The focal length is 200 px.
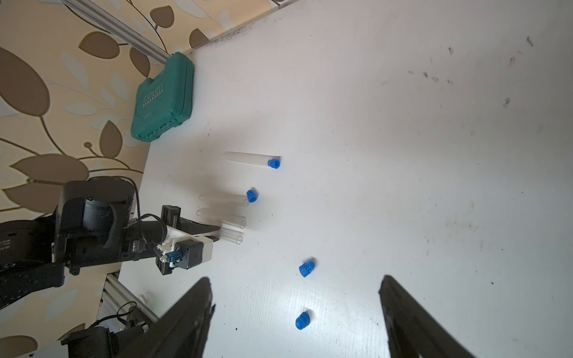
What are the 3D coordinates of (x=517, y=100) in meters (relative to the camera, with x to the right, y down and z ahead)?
(0.247, -0.076, 0.218)

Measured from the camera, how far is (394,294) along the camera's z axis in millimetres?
84

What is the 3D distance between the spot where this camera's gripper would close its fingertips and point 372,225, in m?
0.208

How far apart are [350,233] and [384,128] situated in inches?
5.82

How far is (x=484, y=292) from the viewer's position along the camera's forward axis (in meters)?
0.205

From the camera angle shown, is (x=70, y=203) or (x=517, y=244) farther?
(x=70, y=203)

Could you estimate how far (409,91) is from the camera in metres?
0.280

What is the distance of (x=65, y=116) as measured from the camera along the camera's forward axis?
557 mm

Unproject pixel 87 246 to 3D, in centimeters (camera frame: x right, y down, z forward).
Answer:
(-26.5, 8.6, 26.0)

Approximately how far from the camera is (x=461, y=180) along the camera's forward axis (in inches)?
9.09

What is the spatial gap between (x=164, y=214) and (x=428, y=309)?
40.9 centimetres

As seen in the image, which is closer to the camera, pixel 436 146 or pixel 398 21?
pixel 436 146

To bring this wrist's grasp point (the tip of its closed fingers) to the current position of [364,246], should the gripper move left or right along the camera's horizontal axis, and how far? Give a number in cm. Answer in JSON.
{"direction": "right", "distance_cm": 9.9}

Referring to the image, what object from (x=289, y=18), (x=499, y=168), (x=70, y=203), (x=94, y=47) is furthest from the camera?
(x=94, y=47)

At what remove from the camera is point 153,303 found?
1.654 feet

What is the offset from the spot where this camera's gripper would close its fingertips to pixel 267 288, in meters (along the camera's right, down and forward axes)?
(-0.040, 0.128, 0.244)

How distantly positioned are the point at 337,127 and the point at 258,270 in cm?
26.7

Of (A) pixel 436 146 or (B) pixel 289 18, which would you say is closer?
(A) pixel 436 146

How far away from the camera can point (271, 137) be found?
1.302 ft

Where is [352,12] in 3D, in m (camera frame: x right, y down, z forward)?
(0.109, -0.269, 0.353)

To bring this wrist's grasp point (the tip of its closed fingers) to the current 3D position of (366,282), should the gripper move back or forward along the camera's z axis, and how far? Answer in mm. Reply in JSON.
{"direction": "forward", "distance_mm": 168}

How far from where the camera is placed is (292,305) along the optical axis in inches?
12.23

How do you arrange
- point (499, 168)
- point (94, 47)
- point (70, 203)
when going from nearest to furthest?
point (499, 168) → point (70, 203) → point (94, 47)

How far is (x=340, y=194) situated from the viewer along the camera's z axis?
303 mm

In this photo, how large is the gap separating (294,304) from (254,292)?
0.081 metres

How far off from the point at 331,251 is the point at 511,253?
0.621 feet

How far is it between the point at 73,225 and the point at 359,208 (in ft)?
1.212
